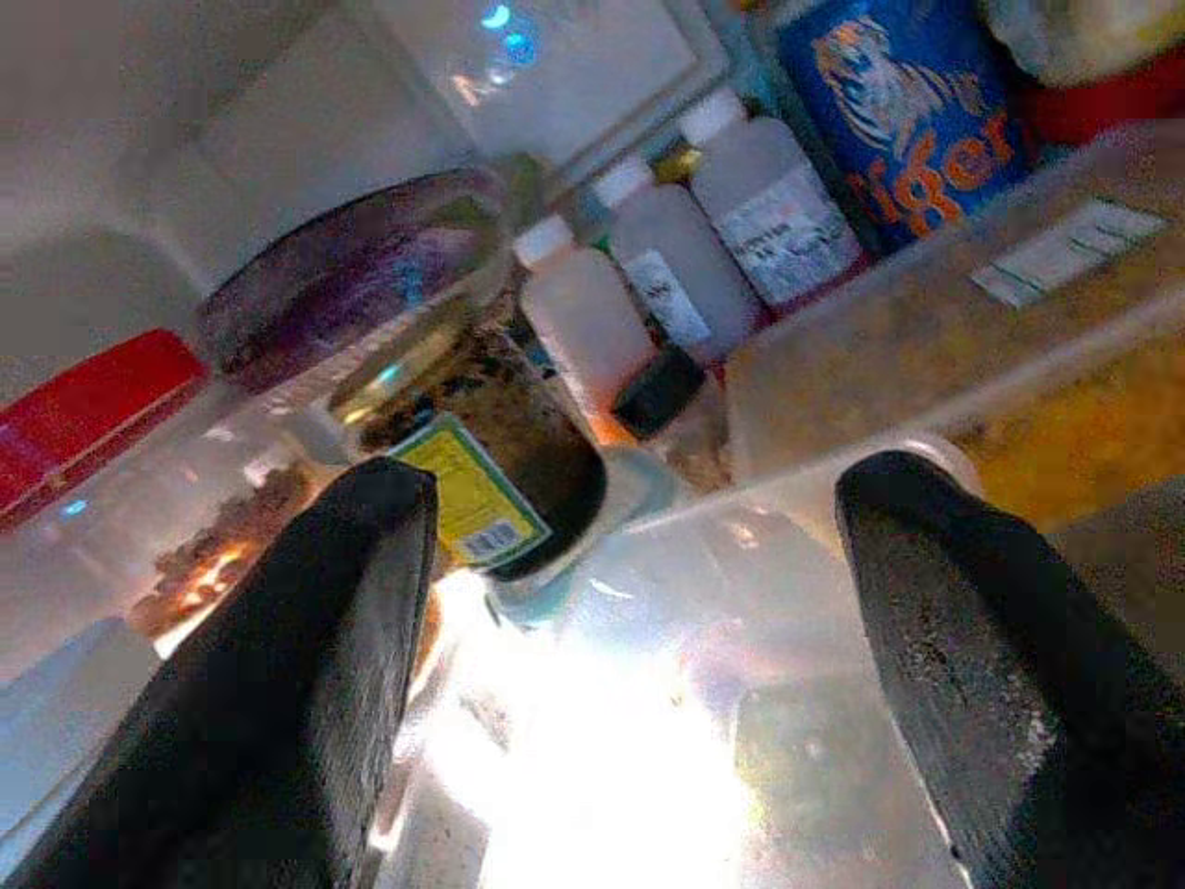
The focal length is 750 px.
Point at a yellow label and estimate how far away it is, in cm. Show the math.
Location: (487, 526)
Edge pixels: (416, 433), (513, 557)
Size in the image = √((513 - 416)² + (557 - 433)²) = 157 px
Actual size ≈ 5.2 cm
Distance = focal length · actual size / size in the image = 750 · 5.2 / 157 = 24.8 cm
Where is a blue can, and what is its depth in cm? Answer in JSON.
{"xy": [898, 82], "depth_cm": 25.5}
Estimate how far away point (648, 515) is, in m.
0.236
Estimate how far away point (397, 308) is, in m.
0.275
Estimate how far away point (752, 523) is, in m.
0.211
